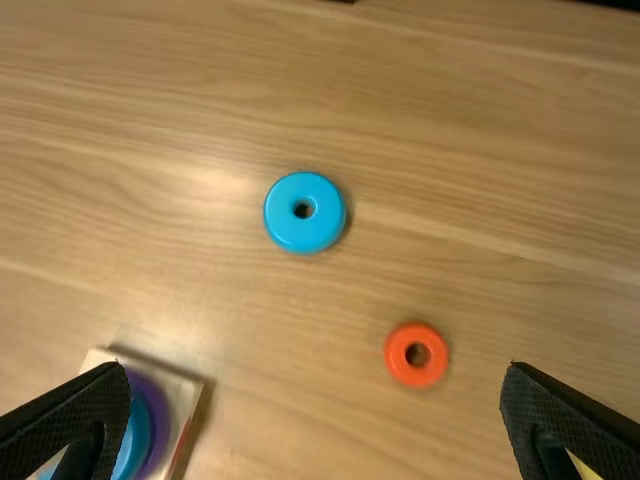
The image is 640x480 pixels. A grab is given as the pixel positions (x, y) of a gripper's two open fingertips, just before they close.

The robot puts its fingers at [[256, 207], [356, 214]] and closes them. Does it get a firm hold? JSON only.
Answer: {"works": true}

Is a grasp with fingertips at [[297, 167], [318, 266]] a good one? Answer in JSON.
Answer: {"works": true}

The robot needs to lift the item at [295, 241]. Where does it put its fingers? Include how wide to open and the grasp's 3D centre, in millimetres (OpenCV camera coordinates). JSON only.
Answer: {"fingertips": [[253, 230], [357, 202]], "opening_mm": 83, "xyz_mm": [-6, -19, 297]}

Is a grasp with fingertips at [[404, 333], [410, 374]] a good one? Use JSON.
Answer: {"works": false, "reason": "too_narrow"}

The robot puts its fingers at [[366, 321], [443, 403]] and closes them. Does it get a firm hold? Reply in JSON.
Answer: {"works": true}

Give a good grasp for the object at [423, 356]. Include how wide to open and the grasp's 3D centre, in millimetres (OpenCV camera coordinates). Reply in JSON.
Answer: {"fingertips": [[402, 398], [423, 309]], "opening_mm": 63, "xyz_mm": [69, 78, 270]}

